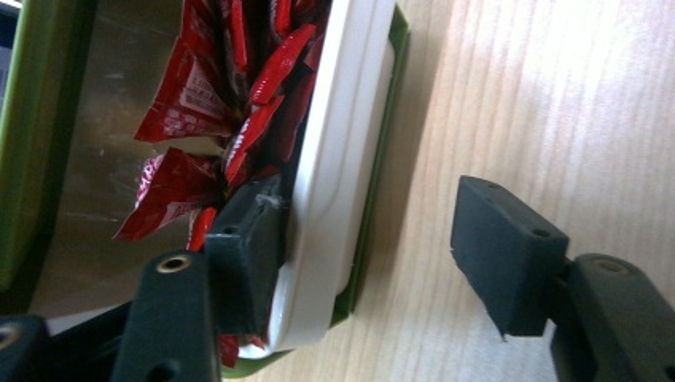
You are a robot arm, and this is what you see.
[request] Estimate the camera's range to the spot at pixel <433, 188>. Measure in cm.
[reply] 13.9cm
[request] How far does the inner wall near <335, 159> sit from the packets near <198, 96>? Measure in cm.
[reply] 4.0cm
[request] What's the distance from my viewpoint to the packets near <198, 96>? Measure in cm.
[reply] 8.9cm
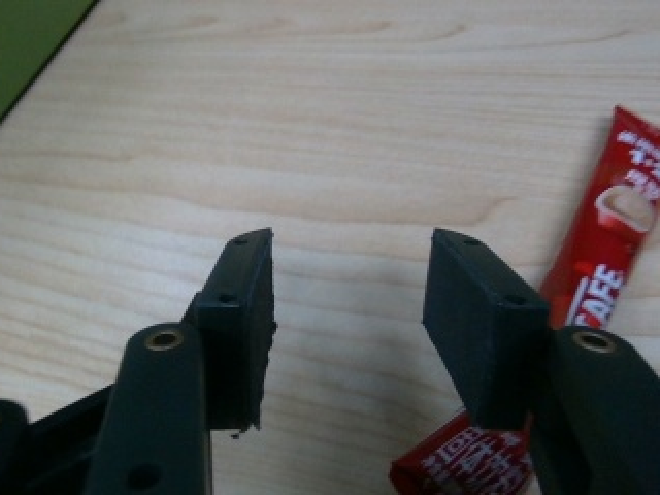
[request] Estimate the camera's range to the sachet near <623, 225>. Measure in cm.
[reply] 12.9cm
[request] How far does the spot at pixel <628, 287> sit from the spot at pixel <654, 168>? Measure in cm.
[reply] 4.1cm
[request] What's the distance from my viewpoint to the spot at pixel <654, 168>? Measure in cm.
[reply] 14.0cm
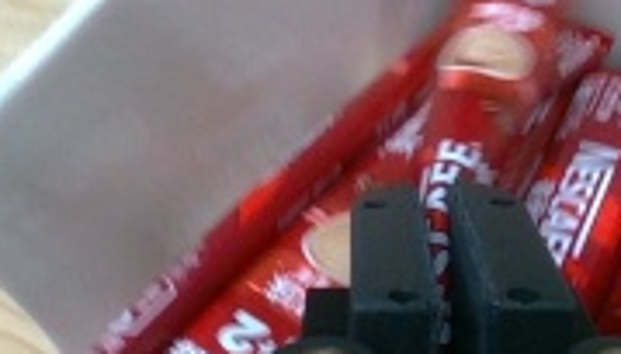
[request] Estimate the camera's range to the spot at pixel <84, 133>. Measure in cm.
[reply] 10.7cm
[request] How far does the spot at pixel <567, 230> sit from the white box near <143, 95>? Measure in cm.
[reply] 7.2cm
[request] What's the distance from my viewpoint to the white box near <143, 95>? Measure in cm.
[reply] 11.4cm
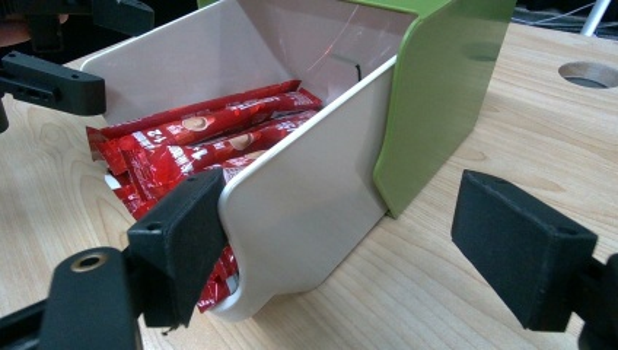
[request] Estimate the camera's range to the green case near <439, 95>. Measure in cm.
[reply] 16.5cm
[request] How far does the spot at pixel <302, 318> sit from the green case near <439, 95>? Measure in cm.
[reply] 13.9cm
[request] What's the distance from my viewpoint to the spot at pixel <79, 178>? Measure in cm.
[reply] 27.4cm
